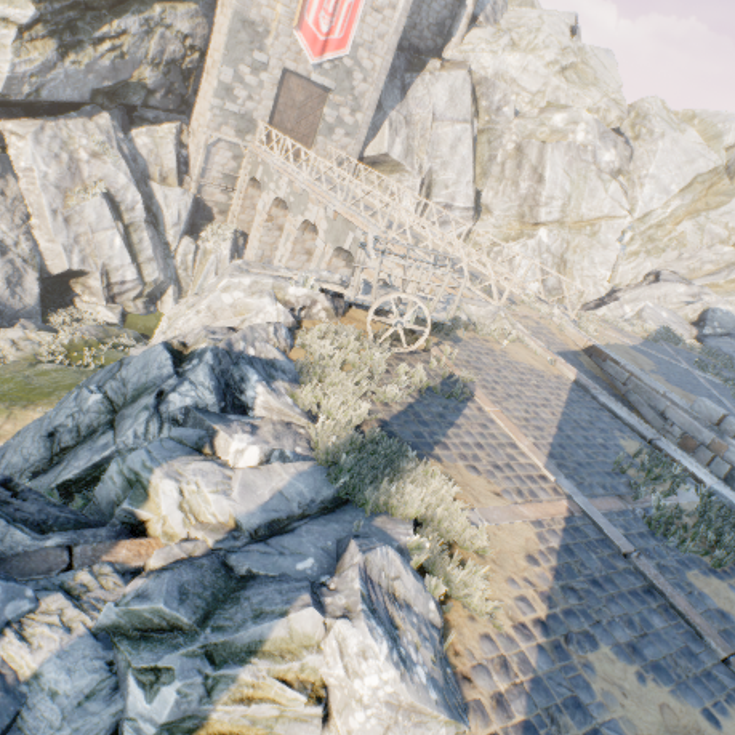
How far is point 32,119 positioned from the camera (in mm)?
21232

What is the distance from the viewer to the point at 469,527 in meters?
5.78

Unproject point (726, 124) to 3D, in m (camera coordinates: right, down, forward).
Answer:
(23.41, -15.90, 31.43)

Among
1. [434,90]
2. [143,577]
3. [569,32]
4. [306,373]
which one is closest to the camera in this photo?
[143,577]

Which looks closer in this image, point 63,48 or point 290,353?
point 290,353

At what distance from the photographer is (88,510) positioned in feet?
16.3

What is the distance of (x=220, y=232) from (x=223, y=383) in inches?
887

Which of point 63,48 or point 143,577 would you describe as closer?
point 143,577

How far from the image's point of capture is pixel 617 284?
99.5ft

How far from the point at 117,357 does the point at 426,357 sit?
13905 mm

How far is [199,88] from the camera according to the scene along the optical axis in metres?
25.5

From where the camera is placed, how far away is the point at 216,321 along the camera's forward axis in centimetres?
847

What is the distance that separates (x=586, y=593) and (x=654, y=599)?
1048 mm

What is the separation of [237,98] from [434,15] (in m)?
15.0

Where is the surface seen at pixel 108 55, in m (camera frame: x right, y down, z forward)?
(-10.80, -13.10, 21.55)

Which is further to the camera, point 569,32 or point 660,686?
point 569,32

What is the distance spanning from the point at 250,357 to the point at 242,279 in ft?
6.19

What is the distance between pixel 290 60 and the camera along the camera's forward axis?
25.2 m

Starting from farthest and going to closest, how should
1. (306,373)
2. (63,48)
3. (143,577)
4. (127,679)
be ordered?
(63,48)
(306,373)
(143,577)
(127,679)

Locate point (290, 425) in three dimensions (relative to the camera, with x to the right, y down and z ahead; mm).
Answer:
(-923, 689, 6357)

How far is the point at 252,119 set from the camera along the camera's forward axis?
84.9ft

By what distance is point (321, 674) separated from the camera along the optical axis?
359cm

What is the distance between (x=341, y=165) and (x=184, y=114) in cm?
872
